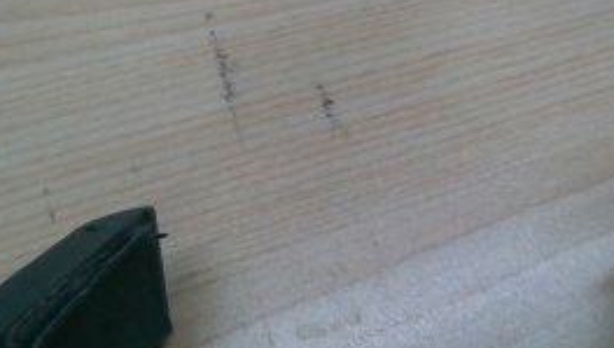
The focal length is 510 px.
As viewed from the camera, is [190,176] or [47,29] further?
[47,29]

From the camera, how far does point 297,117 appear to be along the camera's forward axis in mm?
127

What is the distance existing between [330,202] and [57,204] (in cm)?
6.2

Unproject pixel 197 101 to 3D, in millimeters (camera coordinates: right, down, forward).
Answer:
(-27, -18, 132)

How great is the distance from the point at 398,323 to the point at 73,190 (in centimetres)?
7.9

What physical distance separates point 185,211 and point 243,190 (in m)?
0.014

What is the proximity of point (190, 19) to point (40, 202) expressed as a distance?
0.061m

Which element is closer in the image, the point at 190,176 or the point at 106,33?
the point at 190,176

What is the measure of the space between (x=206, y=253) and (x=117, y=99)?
4.9cm

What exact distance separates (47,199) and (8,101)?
3.2 cm

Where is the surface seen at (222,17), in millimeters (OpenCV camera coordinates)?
(-23, -43, 145)

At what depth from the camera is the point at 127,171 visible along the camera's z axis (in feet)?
0.405

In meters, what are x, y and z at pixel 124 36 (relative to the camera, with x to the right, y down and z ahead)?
(-0.049, -0.037, 0.144)

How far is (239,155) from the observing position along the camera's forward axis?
0.124 meters

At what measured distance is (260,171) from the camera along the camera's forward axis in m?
0.121

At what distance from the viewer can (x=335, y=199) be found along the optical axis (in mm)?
115

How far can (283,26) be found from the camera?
0.465 feet

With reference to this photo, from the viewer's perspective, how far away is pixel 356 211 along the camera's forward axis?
11.3 centimetres

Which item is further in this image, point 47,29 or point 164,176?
point 47,29

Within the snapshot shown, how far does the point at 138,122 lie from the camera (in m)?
0.130

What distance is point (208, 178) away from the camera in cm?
12.1
